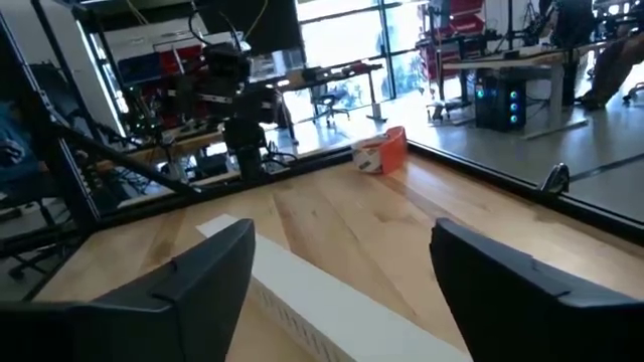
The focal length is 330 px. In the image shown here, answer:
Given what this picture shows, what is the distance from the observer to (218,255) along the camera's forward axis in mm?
76

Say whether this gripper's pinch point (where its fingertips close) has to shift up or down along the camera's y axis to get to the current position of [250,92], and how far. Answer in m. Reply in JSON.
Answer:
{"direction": "up", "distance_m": 0.167}

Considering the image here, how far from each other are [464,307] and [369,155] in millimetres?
571

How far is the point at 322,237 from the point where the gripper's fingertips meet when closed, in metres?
0.366

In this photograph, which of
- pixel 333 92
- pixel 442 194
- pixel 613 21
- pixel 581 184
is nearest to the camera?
pixel 442 194

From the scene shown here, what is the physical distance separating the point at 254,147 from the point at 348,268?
15.29 inches

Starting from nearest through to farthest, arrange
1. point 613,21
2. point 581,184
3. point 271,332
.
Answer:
point 271,332, point 581,184, point 613,21

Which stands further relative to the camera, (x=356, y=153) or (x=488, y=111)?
(x=488, y=111)

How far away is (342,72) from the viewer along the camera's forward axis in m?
3.347

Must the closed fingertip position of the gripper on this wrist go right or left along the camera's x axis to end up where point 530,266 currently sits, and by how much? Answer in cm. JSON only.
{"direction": "right", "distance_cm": 3.6}

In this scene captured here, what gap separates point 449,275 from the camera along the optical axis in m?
0.093

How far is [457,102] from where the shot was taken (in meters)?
3.372

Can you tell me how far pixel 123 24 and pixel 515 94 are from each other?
3.229 m

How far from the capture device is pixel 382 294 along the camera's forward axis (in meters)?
0.344

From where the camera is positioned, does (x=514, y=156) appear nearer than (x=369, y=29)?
Yes

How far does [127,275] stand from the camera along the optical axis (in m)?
0.481

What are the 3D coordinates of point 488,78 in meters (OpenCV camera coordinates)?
(1.443, -0.877, 2.775)

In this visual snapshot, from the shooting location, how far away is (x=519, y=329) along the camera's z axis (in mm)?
66

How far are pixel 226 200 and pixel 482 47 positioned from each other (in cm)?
345.4

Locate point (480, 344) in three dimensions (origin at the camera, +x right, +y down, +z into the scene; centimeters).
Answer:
(4.0, 4.0, 8.0)

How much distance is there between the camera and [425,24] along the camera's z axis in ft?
11.445

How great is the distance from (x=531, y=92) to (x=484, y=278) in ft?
11.080

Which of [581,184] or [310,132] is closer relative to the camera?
[581,184]

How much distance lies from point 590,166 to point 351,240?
2129 millimetres

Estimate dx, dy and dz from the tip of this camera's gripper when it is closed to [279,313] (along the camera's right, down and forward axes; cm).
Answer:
(-5.1, 11.1, 21.0)

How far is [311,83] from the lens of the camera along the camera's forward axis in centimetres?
323.9

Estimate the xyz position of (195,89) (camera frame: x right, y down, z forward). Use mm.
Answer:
(-202, -148, 527)
